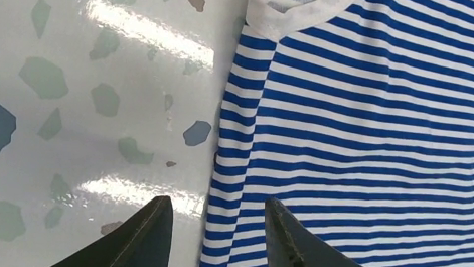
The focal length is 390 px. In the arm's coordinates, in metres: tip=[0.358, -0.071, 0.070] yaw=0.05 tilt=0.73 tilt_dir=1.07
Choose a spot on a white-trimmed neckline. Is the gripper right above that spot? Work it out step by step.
White-trimmed neckline: at (274, 24)
Spot straight below the gripper: (172, 161)
Offset right in the image ≈ 0.057 m
Offset up in the image ≈ 0.068 m
Image right, in the arm's axes = (cos(yaw), sin(yaw)) = (cos(0.05), sin(0.05)) = (0.999, 0.050)
Image up, in the arm's axes = (-sin(yaw), cos(yaw)) = (-0.050, 0.999)
Move = offset right · image right + offset up · image up = 0.057 · (0.999, 0.050) + 0.068 · (-0.050, 0.999) = (0.054, 0.071) m
Target = tip + move = (0.358, -0.071) + (0.054, 0.071) = (0.412, 0.000) m
Distance to move = √(0.054² + 0.071²) = 0.089 m
Lined up (within 0.02 m)? 0.089 ≥ 0.02, so no
